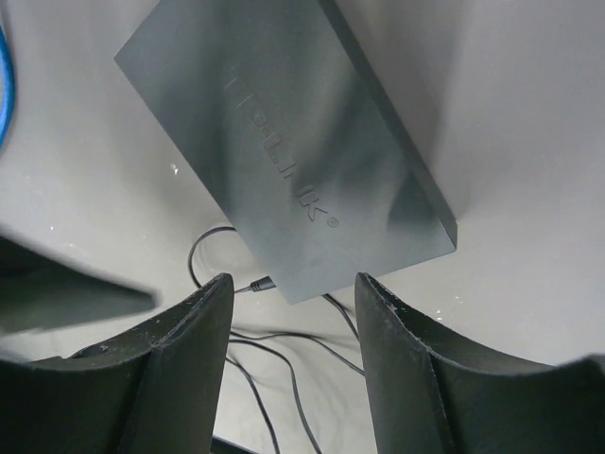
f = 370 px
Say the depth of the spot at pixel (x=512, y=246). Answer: about 18.0 cm
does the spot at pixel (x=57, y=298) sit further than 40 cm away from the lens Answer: nope
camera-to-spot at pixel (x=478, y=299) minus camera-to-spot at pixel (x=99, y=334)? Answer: about -16.9 cm
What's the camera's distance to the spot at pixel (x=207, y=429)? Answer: about 10.7 cm
